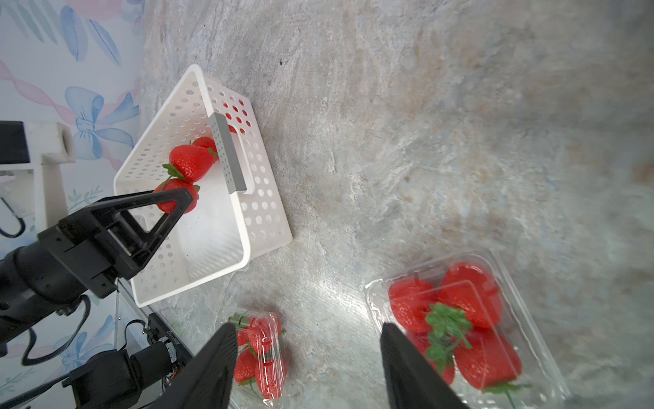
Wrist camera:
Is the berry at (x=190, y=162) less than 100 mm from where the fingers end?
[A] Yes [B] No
[B] No

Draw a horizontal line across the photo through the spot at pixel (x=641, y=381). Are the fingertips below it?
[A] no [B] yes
[A] no

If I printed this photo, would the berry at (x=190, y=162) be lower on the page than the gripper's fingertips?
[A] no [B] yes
[A] no

